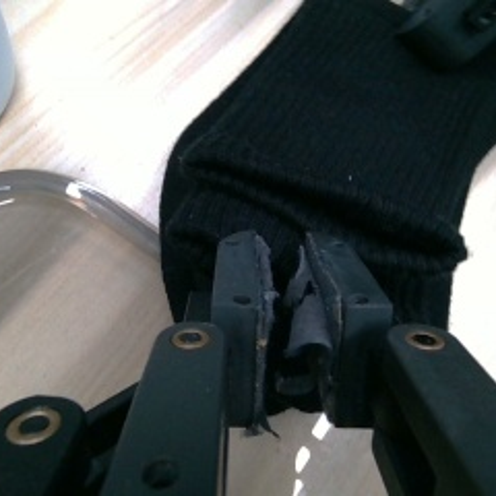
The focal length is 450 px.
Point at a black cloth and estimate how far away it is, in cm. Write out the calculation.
Pixel: (337, 145)
Endpoints: (182, 132), (462, 207)
Span in the image = √((462 - 182)² + (207 - 132)²) = 290 px
Physical span ≈ 9.6 cm
Depth = focal length · physical span / span in the image = 450 · 9.6 / 290 = 14.9 cm
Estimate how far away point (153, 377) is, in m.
0.061
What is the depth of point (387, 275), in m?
0.116
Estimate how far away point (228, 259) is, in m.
0.089
